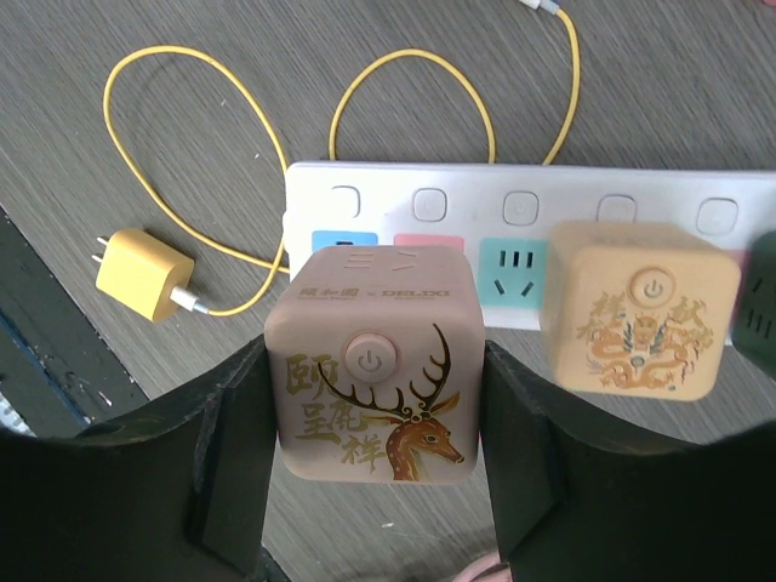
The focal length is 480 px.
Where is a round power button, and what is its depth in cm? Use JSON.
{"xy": [374, 364], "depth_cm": 11.9}
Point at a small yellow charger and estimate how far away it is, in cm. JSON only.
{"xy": [143, 274], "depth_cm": 27.5}
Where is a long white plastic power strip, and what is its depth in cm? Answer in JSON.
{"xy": [424, 200], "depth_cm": 22.4}
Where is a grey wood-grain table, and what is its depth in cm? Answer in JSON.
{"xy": [73, 146], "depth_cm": 29.3}
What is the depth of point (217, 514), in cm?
8.9
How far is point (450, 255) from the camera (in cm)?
15.7
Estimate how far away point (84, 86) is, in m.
0.28
